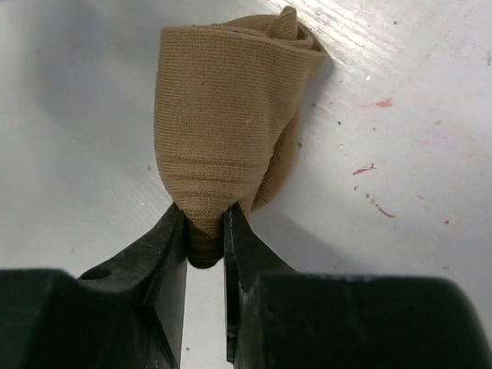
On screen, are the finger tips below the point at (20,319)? no
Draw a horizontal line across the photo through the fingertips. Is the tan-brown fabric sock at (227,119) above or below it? above
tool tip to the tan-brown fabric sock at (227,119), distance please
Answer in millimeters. 43
